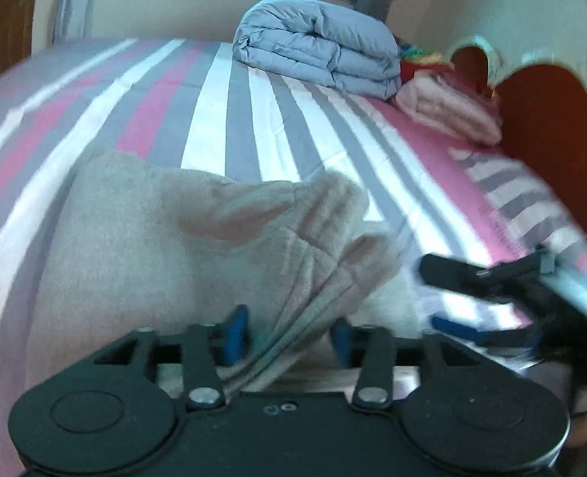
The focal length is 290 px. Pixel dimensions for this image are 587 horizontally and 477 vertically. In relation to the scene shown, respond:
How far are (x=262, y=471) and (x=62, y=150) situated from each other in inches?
16.09

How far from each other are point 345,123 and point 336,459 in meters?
0.596

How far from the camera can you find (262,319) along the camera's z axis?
0.138 metres

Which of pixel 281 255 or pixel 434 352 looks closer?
pixel 434 352

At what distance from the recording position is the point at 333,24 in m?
0.612

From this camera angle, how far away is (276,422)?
52mm

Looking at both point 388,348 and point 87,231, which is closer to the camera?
point 388,348

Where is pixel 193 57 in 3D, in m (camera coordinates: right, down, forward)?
(-0.279, -0.514, 0.644)

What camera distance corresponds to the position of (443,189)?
50.3 centimetres

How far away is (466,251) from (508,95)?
38.67 inches

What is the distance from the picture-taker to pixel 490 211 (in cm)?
53.6

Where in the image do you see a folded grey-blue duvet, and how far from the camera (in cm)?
(323, 50), 67.6 cm

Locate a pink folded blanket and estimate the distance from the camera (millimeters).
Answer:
(445, 104), 764 millimeters

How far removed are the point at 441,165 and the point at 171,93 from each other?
23.87 inches

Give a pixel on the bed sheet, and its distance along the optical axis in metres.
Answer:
[257,112], 0.462 metres

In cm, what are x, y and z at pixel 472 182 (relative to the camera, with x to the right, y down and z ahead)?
(45.9, -14.7, 61.3)

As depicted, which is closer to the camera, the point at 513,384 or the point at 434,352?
the point at 513,384

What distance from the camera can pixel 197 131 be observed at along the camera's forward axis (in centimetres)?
36.4

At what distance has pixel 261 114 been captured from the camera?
45.8 centimetres

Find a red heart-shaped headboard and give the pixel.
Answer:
(545, 112)

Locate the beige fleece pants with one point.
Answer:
(173,254)

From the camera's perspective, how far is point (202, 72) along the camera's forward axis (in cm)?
55.7
